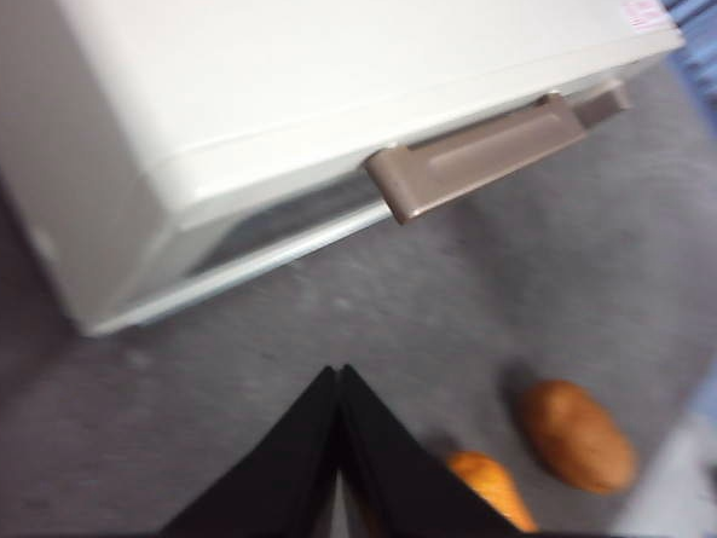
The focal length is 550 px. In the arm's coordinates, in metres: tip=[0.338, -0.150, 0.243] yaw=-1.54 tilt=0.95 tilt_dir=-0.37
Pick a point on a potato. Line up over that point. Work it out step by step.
Potato: at (574, 435)
Where the gripper would land: (146, 476)
Gap right in the image ~ 0.289 m
Gap up in the image ~ 0.035 m
Image right, in the arm's axes = (cos(yaw), sin(yaw)) = (cos(-1.54), sin(-1.54)) = (0.031, -1.000)
Image up, in the arm's axes = (-sin(yaw), cos(yaw)) = (1.000, 0.031)
Move = gap right * image right + gap up * image up = 0.289 * (0.031, -1.000) + 0.035 * (1.000, 0.031) = (0.044, -0.288) m
Target = tip + move = (0.338, -0.150) + (0.044, -0.288) = (0.382, -0.438) m
Distance to move = sqrt(0.044**2 + (-0.288)**2) = 0.291 m
Lined up already (within 0.02 m)? 0.291 >= 0.02, so no
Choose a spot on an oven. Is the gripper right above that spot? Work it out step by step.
Oven: at (307, 67)
Where the gripper would land: (146, 476)
Gap right in the image ~ -0.009 m, after correcting for the viewing angle (in raw pixels, the point is right of the landing spot)
Gap up in the image ~ 0.097 m
Image right, in the arm's axes = (cos(yaw), sin(yaw)) = (cos(-1.54), sin(-1.54)) = (0.031, -1.000)
Image up, in the arm's axes = (-sin(yaw), cos(yaw)) = (1.000, 0.031)
Move = gap right * image right + gap up * image up = -0.009 * (0.031, -1.000) + 0.097 * (1.000, 0.031) = (0.097, 0.012) m
Target = tip + move = (0.338, -0.150) + (0.097, 0.012) = (0.435, -0.138) m
Distance to move = sqrt(0.097**2 + 0.012**2) = 0.098 m
Lined up (within 0.02 m)? 0.098 >= 0.02, so no
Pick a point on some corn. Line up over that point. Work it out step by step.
Corn: at (493, 490)
Where the gripper would land: (146, 476)
Gap right in the image ~ 0.210 m
Gap up in the image ~ -0.003 m
Image right, in the arm's axes = (cos(yaw), sin(yaw)) = (cos(-1.54), sin(-1.54)) = (0.031, -1.000)
Image up, in the arm's axes = (-sin(yaw), cos(yaw)) = (1.000, 0.031)
Move = gap right * image right + gap up * image up = 0.210 * (0.031, -1.000) + (-0.003) * (1.000, 0.031) = (0.004, -0.210) m
Target = tip + move = (0.338, -0.150) + (0.004, -0.210) = (0.342, -0.360) m
Distance to move = sqrt(0.004**2 + (-0.210)**2) = 0.210 m
Lined up already (within 0.02 m)? 0.210 >= 0.02, so no
